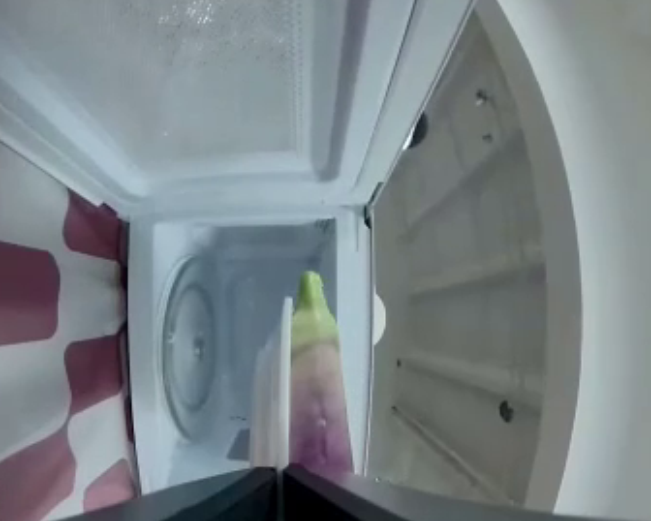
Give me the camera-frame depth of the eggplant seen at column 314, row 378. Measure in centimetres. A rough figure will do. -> 12
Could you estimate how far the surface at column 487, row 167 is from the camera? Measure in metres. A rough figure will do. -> 3.77
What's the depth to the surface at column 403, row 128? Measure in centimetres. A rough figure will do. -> 18
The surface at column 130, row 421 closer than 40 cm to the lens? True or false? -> True
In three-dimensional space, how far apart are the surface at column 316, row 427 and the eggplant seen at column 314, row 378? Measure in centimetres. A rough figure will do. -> 2
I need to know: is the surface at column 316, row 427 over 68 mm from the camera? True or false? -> True
